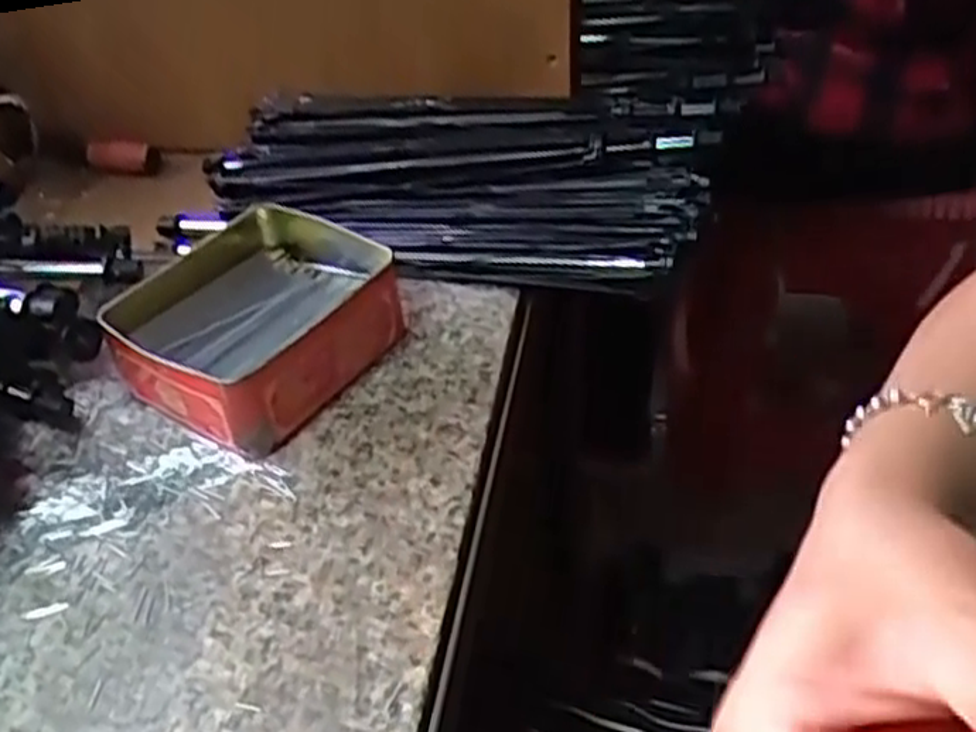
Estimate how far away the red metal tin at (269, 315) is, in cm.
48.0
